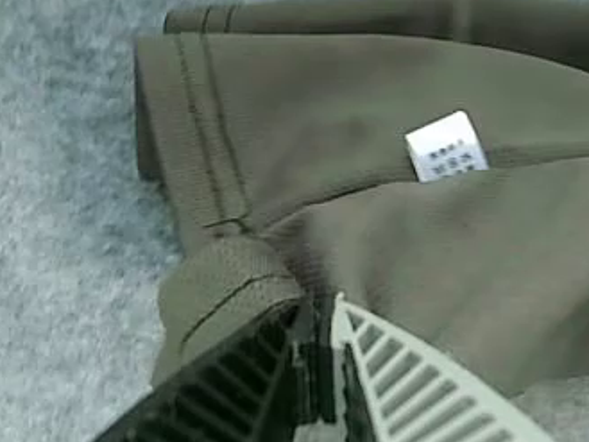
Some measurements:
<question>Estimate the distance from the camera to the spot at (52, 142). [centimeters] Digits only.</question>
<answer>24.9</answer>
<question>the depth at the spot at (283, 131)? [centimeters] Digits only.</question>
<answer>21.6</answer>
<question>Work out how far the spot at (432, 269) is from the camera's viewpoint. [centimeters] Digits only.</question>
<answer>20.4</answer>
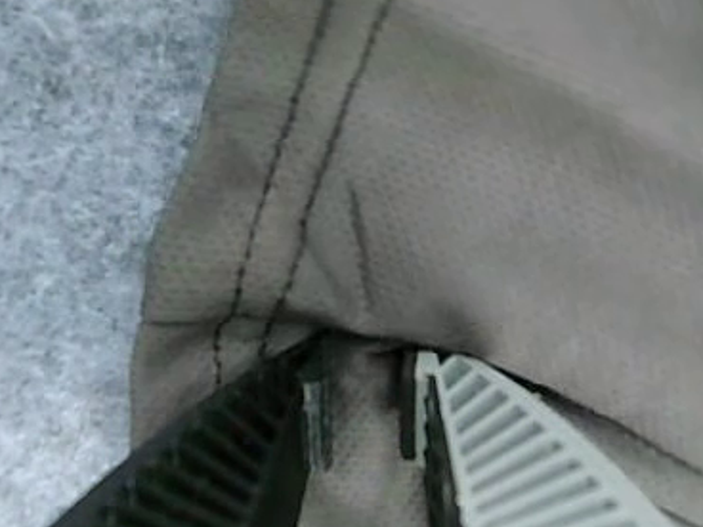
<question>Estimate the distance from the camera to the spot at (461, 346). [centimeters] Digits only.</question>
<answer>12.1</answer>
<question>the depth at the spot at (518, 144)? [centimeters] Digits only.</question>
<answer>11.2</answer>
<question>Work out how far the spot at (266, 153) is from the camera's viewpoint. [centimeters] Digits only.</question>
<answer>11.2</answer>
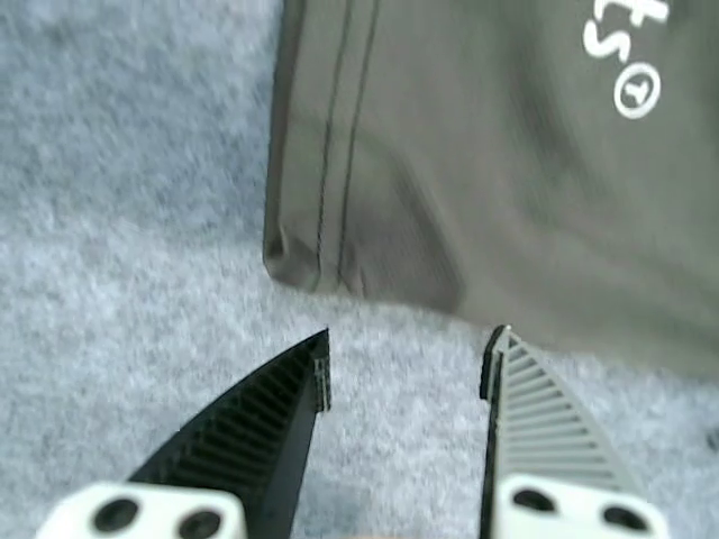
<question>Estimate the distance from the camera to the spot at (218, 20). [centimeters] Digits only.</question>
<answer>12.6</answer>
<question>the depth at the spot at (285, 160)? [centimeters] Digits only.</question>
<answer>13.9</answer>
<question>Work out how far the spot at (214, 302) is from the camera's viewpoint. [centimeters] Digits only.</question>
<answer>15.7</answer>
